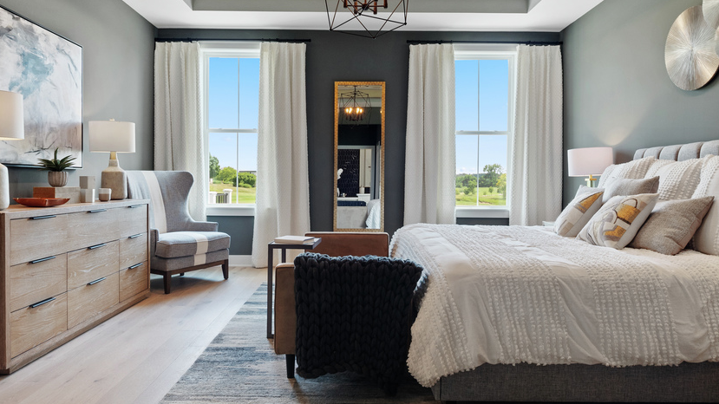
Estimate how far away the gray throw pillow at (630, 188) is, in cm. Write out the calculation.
Edges: (604, 191), (658, 182)
Real size ~ 31.4 cm
Size in the image = sqrt((658 - 604)**2 + (191 - 182)**2) = 55 px
Focal length ~ 480 px
Distance = focal length * real size / size in the image = 480 * 31.4 / 55 = 274.0 cm
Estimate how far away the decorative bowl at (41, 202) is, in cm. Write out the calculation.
Edges: (14, 200), (69, 200)
Real size ~ 31.4 cm
Size in the image = 69 - 14 = 55 px
Distance = focal length * real size / size in the image = 480 * 31.4 / 55 = 274.0 cm
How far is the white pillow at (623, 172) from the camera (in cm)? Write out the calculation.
Edges: (599, 178), (652, 163)
Real size ~ 37.3 cm
Size in the image = sqrt((652 - 599)**2 + (178 - 163)**2) = 55 px
Distance = focal length * real size / size in the image = 480 * 37.3 / 55 = 325.5 cm
